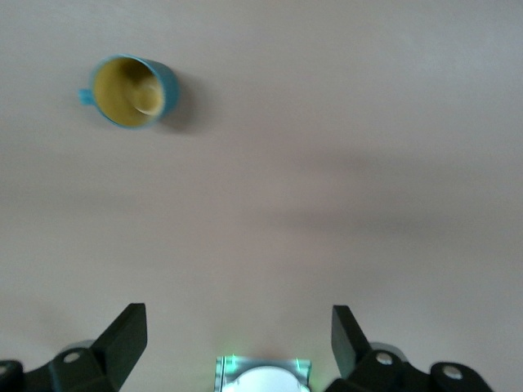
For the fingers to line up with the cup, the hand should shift 16.8 centimeters left.
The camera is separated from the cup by 44.4 centimeters.
